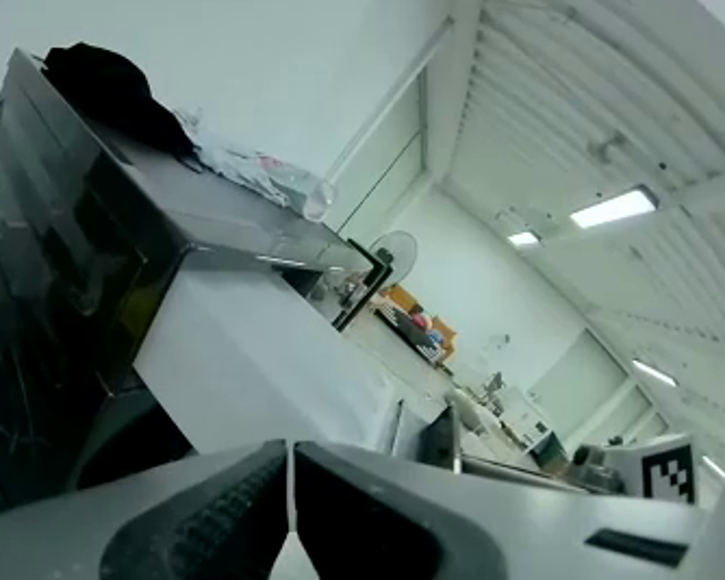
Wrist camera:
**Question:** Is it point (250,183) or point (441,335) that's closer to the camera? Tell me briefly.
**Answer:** Point (250,183) and point (441,335) differ in depth, and the closer of them is point (250,183).

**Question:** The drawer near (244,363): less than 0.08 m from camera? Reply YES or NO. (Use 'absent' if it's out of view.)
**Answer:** NO

